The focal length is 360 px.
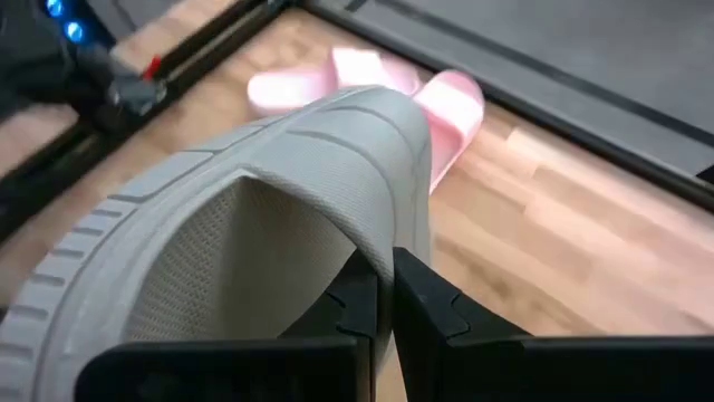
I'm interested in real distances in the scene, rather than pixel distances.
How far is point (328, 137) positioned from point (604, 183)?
1.603 ft

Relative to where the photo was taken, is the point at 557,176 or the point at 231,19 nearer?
the point at 557,176

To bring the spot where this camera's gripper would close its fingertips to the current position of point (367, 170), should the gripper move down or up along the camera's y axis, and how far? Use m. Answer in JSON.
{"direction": "up", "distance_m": 0.027}

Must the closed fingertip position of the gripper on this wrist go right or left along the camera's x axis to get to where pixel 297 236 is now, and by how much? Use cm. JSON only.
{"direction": "left", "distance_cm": 3.4}

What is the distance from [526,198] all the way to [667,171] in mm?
186

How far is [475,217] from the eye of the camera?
460 millimetres

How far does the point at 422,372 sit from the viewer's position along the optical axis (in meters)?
0.073

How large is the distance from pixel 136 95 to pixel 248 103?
0.159 m

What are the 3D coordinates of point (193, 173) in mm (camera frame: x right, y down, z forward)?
(-46, -7, 103)

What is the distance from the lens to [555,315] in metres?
0.401

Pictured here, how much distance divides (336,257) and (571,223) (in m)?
0.399

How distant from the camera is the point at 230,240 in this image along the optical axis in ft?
0.374

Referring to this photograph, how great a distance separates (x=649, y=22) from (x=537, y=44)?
61.8 cm

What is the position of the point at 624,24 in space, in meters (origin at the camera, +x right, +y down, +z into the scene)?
(1.398, -0.904, 1.879)

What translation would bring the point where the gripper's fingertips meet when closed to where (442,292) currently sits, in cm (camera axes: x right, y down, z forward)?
(0.7, 0.1, -3.3)

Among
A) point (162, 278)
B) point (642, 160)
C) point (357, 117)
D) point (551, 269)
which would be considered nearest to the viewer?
point (162, 278)

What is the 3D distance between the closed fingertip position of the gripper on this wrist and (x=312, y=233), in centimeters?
4.9

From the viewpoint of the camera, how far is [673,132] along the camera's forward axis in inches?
61.21

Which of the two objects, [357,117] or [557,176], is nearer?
[357,117]

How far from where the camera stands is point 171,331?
0.313 feet

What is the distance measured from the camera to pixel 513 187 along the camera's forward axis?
0.477 m

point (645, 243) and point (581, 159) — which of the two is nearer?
point (645, 243)

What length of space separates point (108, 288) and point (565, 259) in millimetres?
466

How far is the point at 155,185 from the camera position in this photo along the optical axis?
0.098 m

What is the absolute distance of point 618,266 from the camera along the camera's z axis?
42.3 cm

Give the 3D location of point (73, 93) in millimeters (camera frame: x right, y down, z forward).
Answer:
(-346, -127, 441)

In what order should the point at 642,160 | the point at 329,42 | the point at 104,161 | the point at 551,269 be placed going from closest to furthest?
1. the point at 551,269
2. the point at 642,160
3. the point at 104,161
4. the point at 329,42
